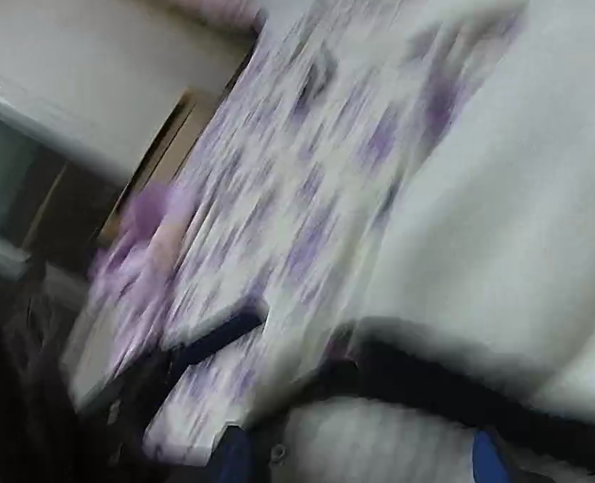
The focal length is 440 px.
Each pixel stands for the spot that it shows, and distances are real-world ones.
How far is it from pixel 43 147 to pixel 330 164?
68.68 inches

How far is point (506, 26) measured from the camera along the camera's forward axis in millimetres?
271

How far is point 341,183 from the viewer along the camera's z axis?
325 millimetres

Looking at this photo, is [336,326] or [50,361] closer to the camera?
[50,361]

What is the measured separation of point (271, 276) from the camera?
351 mm

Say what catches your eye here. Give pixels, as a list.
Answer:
- black hem band (573, 430)

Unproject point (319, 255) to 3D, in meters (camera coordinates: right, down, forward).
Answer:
(0.015, 0.009, 0.298)

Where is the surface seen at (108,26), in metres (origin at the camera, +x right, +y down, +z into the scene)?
(-0.801, -0.921, 1.568)

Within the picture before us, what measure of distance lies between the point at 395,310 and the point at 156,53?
180.0 centimetres

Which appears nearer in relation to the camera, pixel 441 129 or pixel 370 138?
pixel 441 129

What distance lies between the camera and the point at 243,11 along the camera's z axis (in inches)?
61.60

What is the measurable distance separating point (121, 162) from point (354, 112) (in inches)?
62.45

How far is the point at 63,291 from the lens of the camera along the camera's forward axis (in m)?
1.73

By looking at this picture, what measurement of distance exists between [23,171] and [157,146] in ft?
2.00

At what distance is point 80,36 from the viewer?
1535mm

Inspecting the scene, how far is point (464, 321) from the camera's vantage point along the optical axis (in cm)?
17.2

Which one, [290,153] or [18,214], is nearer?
[290,153]

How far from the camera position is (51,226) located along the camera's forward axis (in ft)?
5.53
